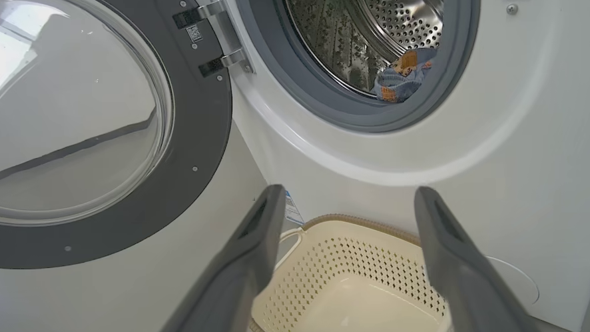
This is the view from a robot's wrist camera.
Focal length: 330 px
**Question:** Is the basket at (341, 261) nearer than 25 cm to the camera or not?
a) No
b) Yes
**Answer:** a

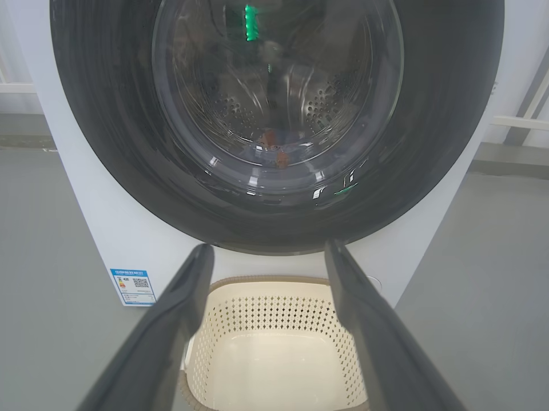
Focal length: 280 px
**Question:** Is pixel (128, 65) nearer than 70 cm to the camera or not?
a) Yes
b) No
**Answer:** a

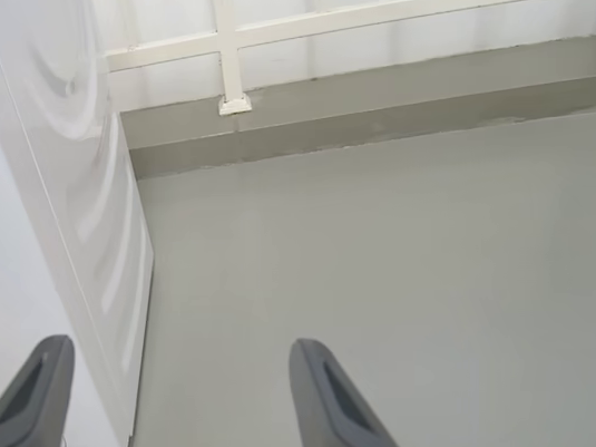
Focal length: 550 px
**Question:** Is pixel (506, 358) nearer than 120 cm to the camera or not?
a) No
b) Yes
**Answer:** b

